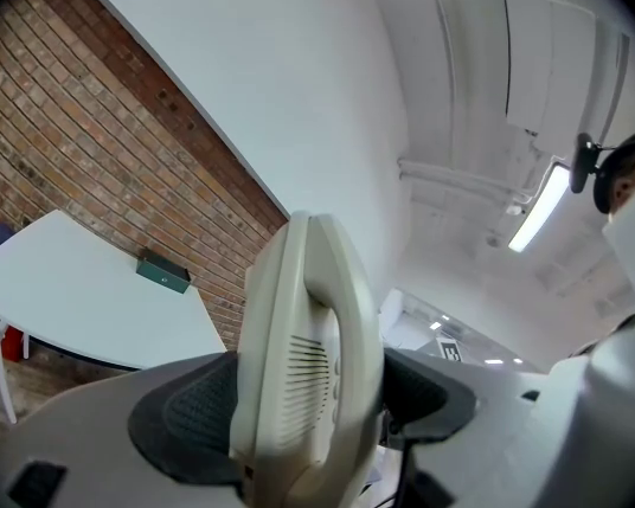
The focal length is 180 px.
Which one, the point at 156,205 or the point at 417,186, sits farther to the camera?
the point at 417,186

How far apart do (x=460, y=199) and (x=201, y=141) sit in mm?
2728

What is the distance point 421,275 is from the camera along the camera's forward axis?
116.40 inches

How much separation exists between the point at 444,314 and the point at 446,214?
1628mm

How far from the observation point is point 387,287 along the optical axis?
3.084 metres

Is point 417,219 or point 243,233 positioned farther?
point 417,219

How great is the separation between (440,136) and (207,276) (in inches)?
95.42

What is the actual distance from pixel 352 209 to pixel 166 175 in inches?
50.63

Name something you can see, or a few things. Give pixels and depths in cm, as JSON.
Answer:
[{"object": "handset", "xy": [307, 375], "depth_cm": 7.1}]

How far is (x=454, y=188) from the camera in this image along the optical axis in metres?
1.625

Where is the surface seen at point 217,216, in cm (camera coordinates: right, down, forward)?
(-52.5, -20.6, 86.5)

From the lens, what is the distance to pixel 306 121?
2.772 ft

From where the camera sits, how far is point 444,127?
1397 mm

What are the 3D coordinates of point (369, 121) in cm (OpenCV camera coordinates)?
(39.5, -101.7, 119.0)

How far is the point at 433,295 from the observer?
2.736m

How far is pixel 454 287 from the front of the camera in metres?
2.626

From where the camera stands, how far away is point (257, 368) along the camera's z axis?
0.063 m

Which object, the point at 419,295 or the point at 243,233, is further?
the point at 419,295
